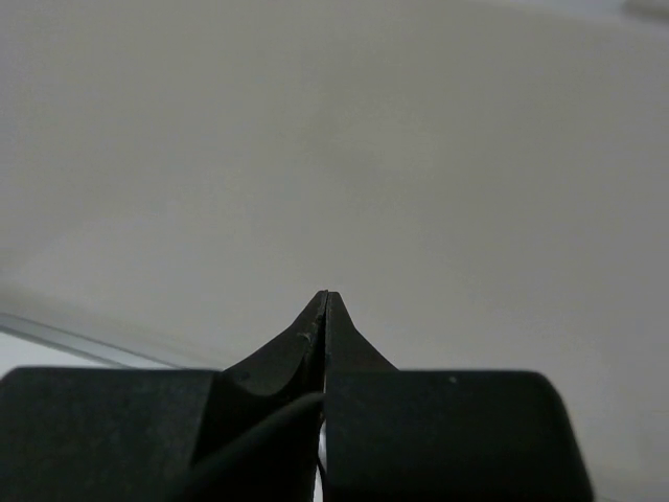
I want the one farther from the camera, the spot at pixel x=17, y=271 or the spot at pixel x=104, y=482. Use a full sentence.
=> Comparing the spot at pixel x=17, y=271 with the spot at pixel x=104, y=482, the object at greater depth is the spot at pixel x=17, y=271.
At what distance from the camera does the spot at pixel x=410, y=219 appear? [cm] Use a full sentence.
=> As far as I can tell, the spot at pixel x=410, y=219 is 38.1 cm from the camera.
Give me the direct distance from the spot at pixel x=104, y=482 to the spot at pixel x=410, y=219. [cm] Use a full sentence.
=> The spot at pixel x=410, y=219 lies at a distance from the spot at pixel x=104, y=482 of about 36.4 cm.
i need the depth for the spot at pixel x=484, y=269
[cm] Use a full sentence.
=> The spot at pixel x=484, y=269 lies at roughly 39.6 cm from the camera.
